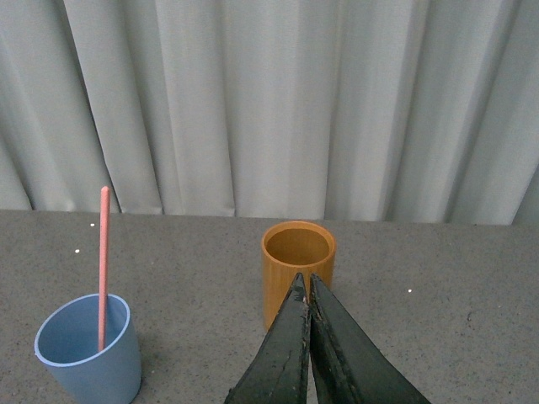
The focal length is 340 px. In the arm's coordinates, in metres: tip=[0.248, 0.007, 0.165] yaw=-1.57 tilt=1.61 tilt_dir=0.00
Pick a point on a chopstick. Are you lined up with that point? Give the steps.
Chopstick: at (103, 262)
Spot straight below the gripper: below the image
Error right in the image ≈ -0.151 m
Error up in the image ≈ 0.146 m
Image right, in the arm's axes = (cos(yaw), sin(yaw)) = (cos(-1.57), sin(-1.57)) = (0.001, -1.000)
Image up, in the arm's axes = (-sin(yaw), cos(yaw)) = (1.000, 0.001)
Move = error right × image right + error up × image up = -0.151 × (0.001, -1.000) + 0.146 × (1.000, 0.001) = (0.146, 0.151) m
Goal = tip + move = (0.248, 0.007) + (0.146, 0.151) = (0.394, 0.158) m
Length of the move = √(0.146² + 0.151²) = 0.210 m
Lined up (within 0.02 m)? 0.210 ≥ 0.02, so no
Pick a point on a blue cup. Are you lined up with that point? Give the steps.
Blue cup: at (87, 349)
Spot straight below the gripper: below the image
Error right in the image ≈ -0.198 m
Error up in the image ≈ 0.148 m
Image right, in the arm's axes = (cos(yaw), sin(yaw)) = (cos(-1.57), sin(-1.57)) = (0.001, -1.000)
Image up, in the arm's axes = (-sin(yaw), cos(yaw)) = (1.000, 0.001)
Move = error right × image right + error up × image up = -0.198 × (0.001, -1.000) + 0.148 × (1.000, 0.001) = (0.148, 0.198) m
Goal = tip + move = (0.248, 0.007) + (0.148, 0.198) = (0.396, 0.205) m
Length of the move = √(0.148² + 0.198²) = 0.247 m
Lined up (within 0.02 m)? 0.247 ≥ 0.02, so no
